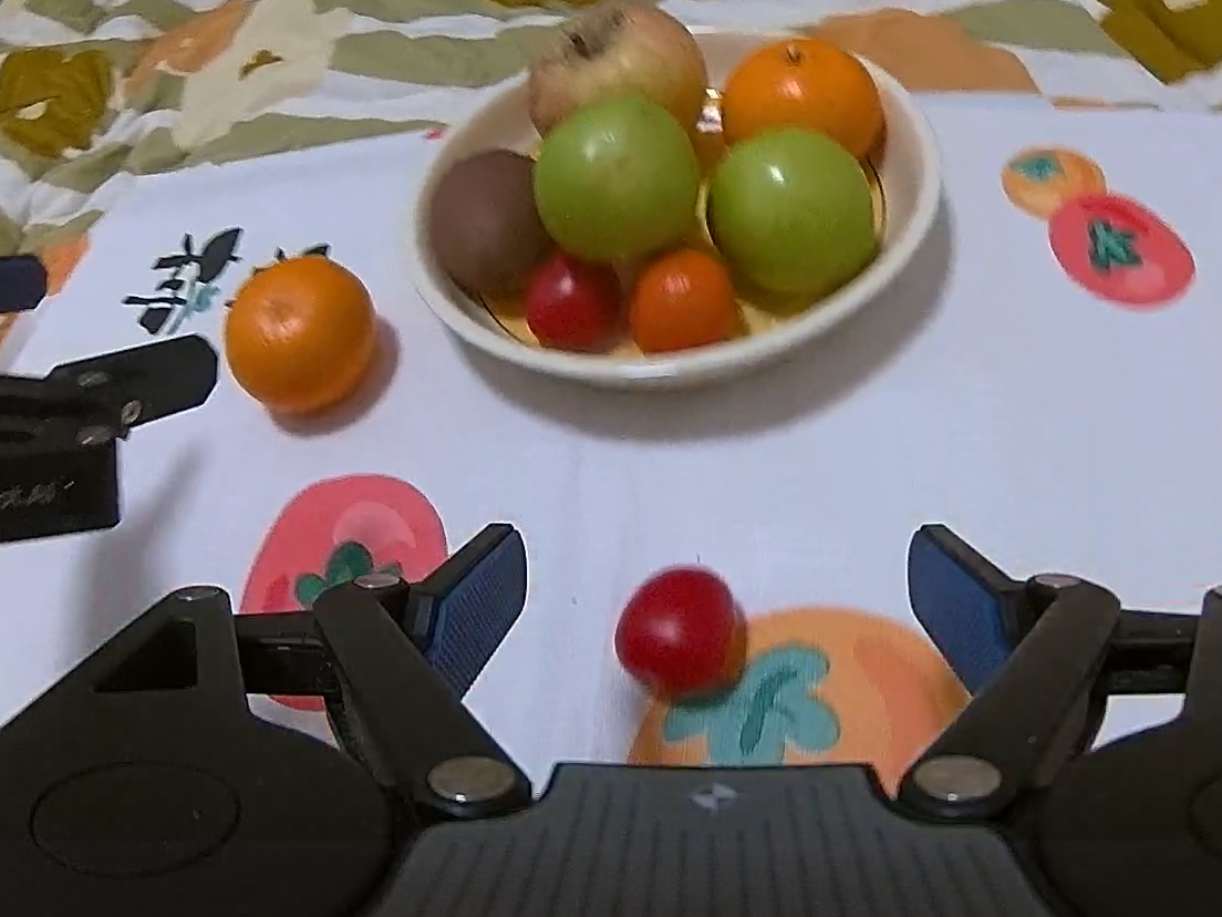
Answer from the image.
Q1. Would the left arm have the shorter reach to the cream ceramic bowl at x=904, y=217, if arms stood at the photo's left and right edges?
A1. No.

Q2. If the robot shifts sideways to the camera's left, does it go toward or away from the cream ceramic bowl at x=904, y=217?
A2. Away from.

